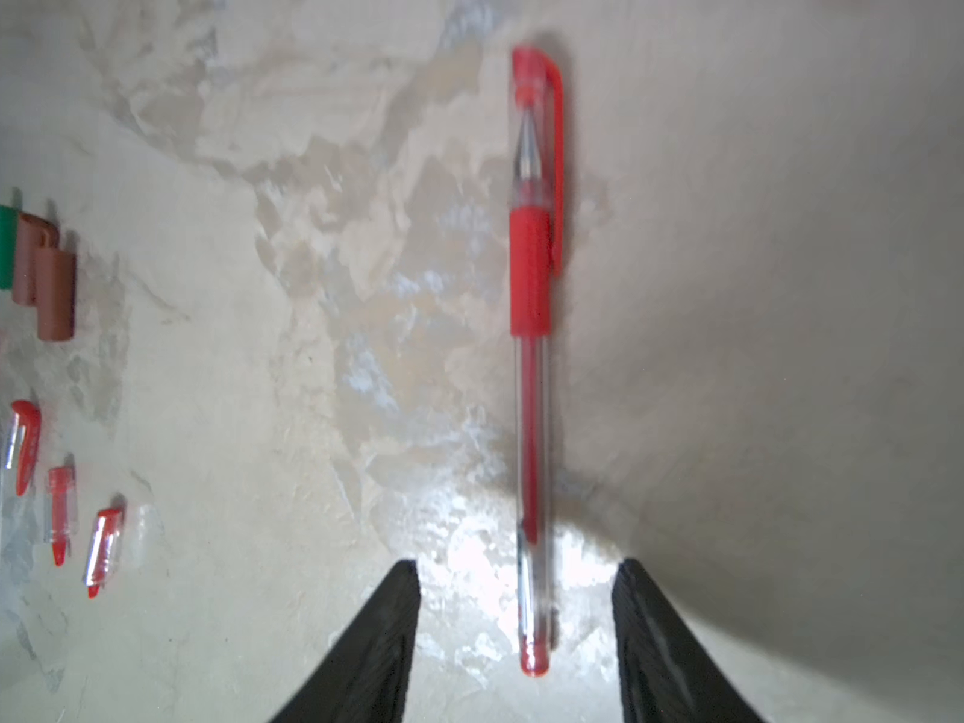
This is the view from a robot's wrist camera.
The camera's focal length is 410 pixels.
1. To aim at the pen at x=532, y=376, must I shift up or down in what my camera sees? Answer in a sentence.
Go up to aim at the pen at x=532, y=376.
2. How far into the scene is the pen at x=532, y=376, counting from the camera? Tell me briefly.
Estimated at 11.1 centimetres.
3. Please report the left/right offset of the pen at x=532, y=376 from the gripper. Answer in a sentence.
It comes to 0.4 centimetres right.
